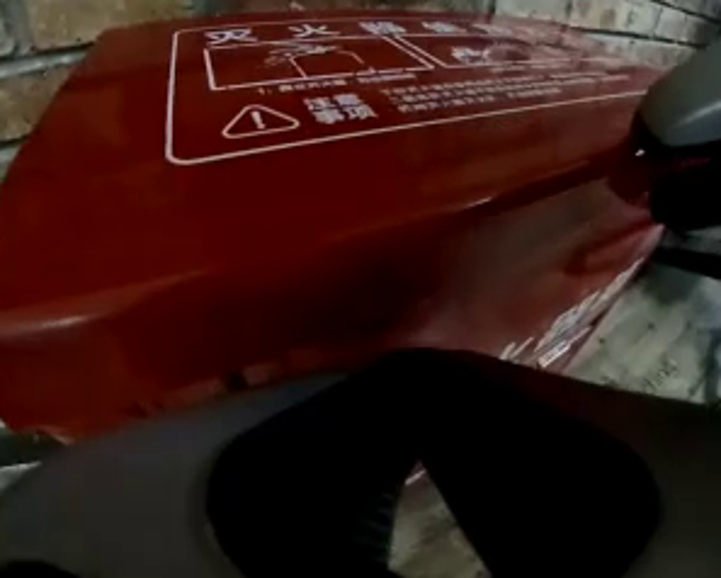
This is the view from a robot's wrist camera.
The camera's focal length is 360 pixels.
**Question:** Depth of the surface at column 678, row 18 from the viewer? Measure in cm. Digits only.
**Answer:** 35.3

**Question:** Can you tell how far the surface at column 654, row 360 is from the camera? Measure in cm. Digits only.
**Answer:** 63.0

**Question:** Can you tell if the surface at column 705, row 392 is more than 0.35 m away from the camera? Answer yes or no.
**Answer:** yes

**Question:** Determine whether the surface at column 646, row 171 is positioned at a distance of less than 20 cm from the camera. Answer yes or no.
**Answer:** yes

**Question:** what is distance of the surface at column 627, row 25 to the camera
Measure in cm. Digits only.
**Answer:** 32.8

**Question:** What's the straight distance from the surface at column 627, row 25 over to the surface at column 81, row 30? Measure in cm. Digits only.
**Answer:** 60.2

